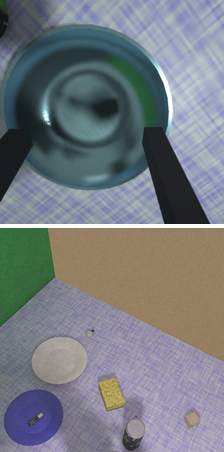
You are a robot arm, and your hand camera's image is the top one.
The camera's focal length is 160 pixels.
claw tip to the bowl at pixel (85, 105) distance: 6.3 centimetres
